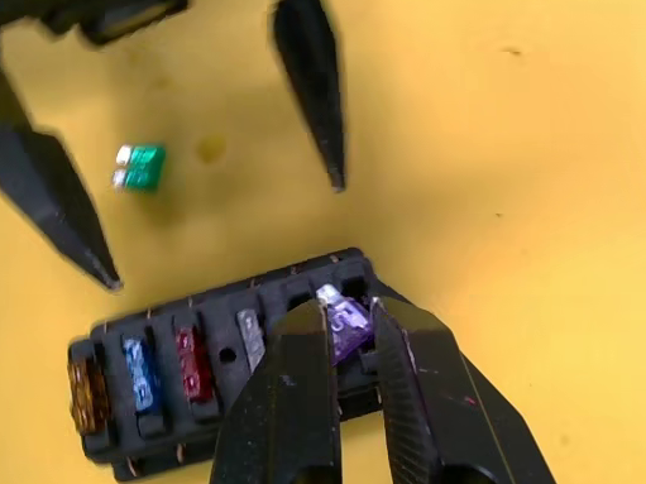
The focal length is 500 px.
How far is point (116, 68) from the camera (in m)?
0.19
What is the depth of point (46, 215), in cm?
13.6
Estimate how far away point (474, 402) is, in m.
0.07
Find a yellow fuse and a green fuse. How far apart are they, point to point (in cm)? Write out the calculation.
Yellow fuse: pixel (89, 393), depth ≈ 13.2 cm
Green fuse: pixel (139, 163), depth ≈ 17.7 cm
Offset across the image ≈ 7.1 cm
Depth offset = 17.7 - 13.2 = 4.5 cm
Total distance = sqrt(offset across the image^2 + depth offset^2) = sqrt(7.1^2 + 4.5^2) = 8.4 cm
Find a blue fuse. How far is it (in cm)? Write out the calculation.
Location: (134, 346)
Opposite edges: (135, 338), (151, 412)
Span in the image = sqrt((151 - 135)^2 + (412 - 338)^2) = 76 px
Actual span ≈ 2.0 cm
Distance from the camera = focal length * actual span / span in the image = 500 * 2.0 / 76 = 13.2 cm
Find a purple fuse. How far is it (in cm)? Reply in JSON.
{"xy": [350, 325], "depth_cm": 13.3}
